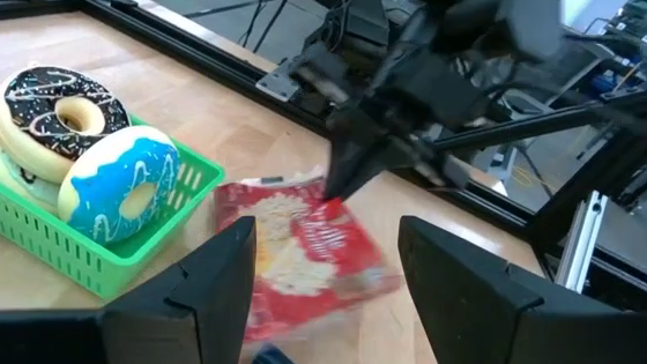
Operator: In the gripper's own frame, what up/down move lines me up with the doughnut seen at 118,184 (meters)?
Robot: The gripper should go 0.028 meters down.
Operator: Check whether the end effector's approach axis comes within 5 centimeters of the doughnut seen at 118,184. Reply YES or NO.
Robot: NO
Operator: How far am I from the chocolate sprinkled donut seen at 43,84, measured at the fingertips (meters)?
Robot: roughly 0.214 meters
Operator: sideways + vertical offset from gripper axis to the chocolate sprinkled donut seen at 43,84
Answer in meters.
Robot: Shift 0.164 meters left and 0.023 meters up.
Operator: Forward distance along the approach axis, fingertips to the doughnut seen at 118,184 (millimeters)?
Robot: 99 millimeters in the pointing direction.
